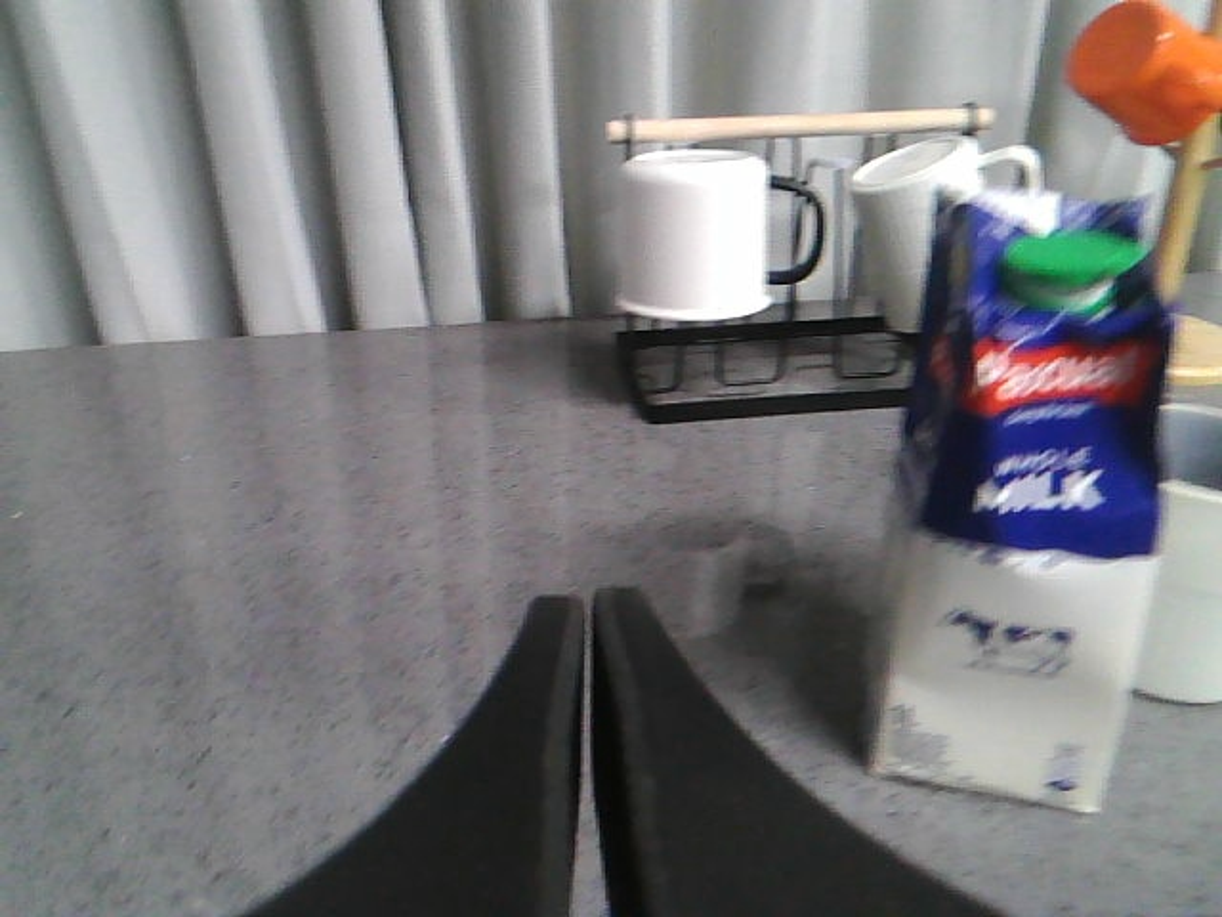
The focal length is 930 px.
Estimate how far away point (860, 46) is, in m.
0.72
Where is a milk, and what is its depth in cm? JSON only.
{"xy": [1030, 518], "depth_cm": 27.5}
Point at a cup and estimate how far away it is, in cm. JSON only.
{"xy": [1184, 575], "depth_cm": 35.2}
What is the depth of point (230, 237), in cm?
69.8
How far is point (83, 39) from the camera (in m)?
0.62
